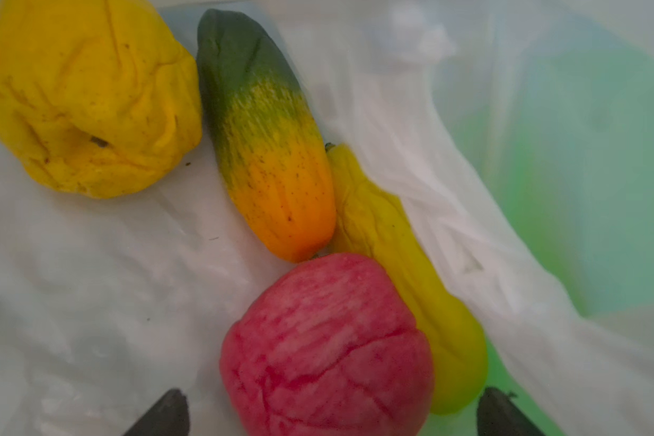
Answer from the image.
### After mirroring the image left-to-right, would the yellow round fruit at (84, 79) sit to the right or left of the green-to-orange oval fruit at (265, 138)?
Right.

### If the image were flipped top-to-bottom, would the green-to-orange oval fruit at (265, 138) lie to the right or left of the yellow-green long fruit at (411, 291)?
Left.

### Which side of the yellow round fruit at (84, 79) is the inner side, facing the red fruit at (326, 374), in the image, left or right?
Right.

